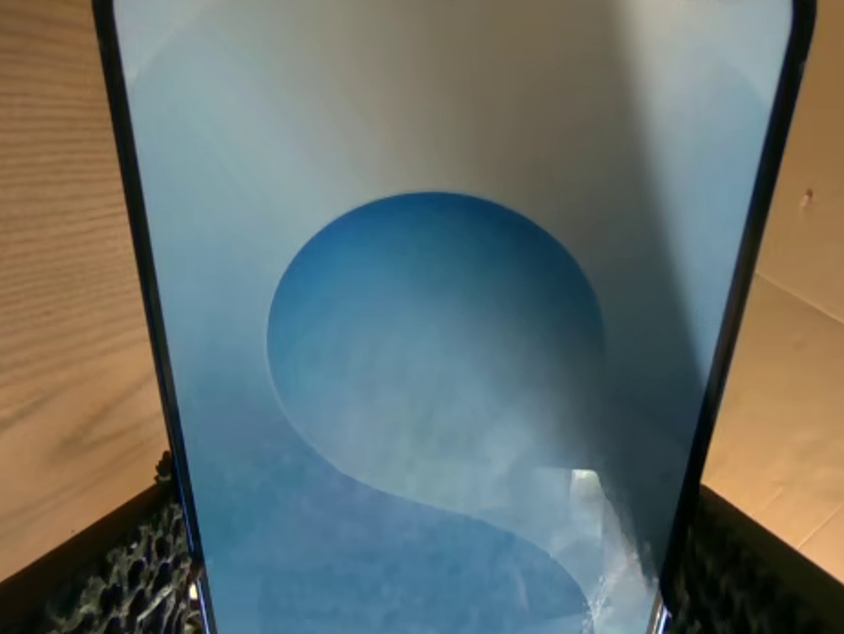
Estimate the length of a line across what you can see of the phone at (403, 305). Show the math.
Actual span: about 7.7 cm
Edges: (147, 305), (742, 305)
Span in pixels = 742 - 147 = 595 px
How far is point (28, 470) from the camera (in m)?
0.264
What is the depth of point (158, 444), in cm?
37.2
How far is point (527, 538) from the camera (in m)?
0.089
